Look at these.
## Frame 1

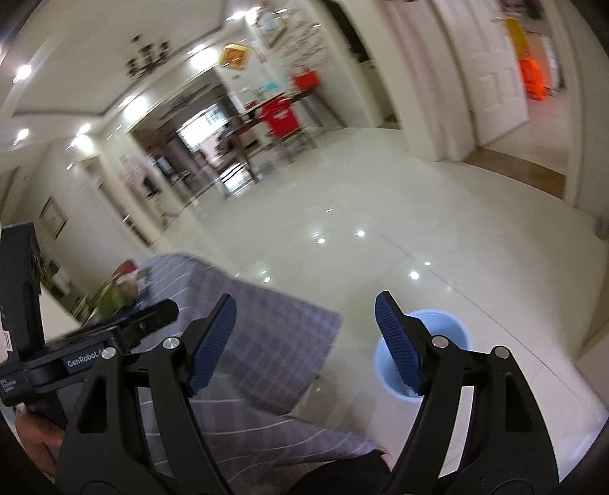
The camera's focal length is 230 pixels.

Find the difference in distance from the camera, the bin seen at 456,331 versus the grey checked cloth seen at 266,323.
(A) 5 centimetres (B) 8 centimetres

B

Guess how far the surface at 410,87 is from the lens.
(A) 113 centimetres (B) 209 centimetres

A

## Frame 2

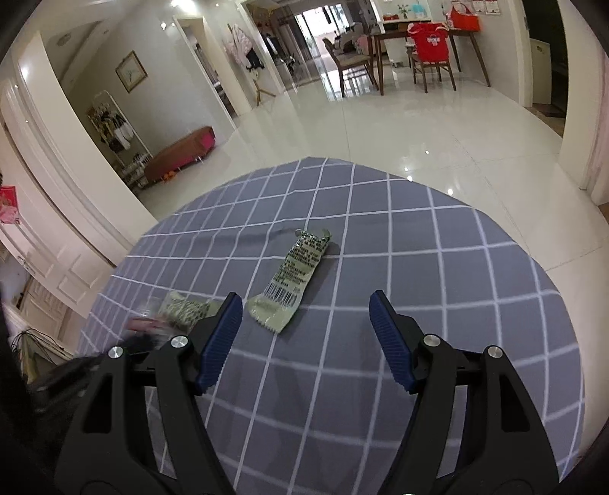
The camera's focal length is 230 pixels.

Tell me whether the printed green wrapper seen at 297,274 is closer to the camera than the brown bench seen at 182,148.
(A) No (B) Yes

B

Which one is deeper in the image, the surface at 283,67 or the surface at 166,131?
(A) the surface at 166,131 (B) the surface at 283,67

B

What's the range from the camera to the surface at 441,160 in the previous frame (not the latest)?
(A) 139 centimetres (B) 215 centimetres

A

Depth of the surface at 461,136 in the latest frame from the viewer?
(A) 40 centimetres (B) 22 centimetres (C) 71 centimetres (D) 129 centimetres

D

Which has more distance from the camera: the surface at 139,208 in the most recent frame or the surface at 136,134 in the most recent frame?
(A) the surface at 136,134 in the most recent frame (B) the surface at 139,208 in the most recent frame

A

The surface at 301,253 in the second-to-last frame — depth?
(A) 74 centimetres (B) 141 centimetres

B

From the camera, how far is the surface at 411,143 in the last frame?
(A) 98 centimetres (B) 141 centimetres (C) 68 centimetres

B

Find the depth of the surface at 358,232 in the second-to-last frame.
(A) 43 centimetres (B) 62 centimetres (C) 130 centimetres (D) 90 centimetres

C

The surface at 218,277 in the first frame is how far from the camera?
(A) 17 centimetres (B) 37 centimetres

B

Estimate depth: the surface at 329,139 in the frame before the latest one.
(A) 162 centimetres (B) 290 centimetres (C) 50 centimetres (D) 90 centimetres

B

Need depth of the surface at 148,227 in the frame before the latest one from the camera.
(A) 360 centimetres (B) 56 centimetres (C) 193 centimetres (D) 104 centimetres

A

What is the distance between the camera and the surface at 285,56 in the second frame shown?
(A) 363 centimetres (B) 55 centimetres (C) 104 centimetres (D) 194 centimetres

A

